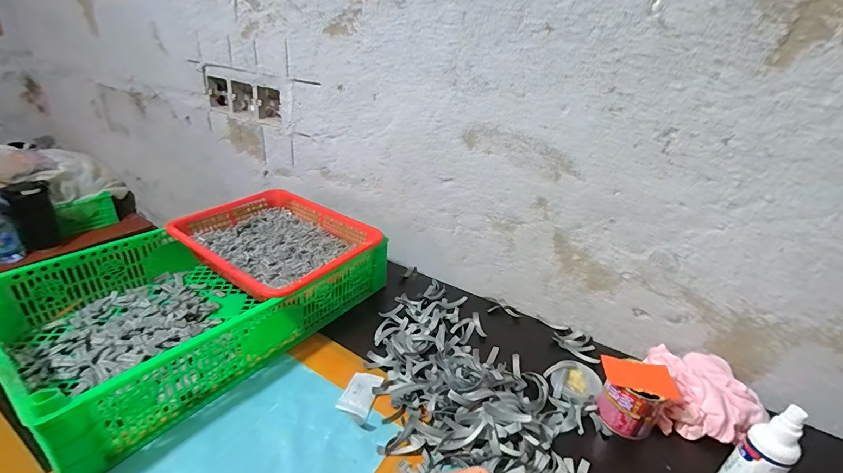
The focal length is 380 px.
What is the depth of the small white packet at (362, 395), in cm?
48.1
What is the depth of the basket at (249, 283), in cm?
65.0
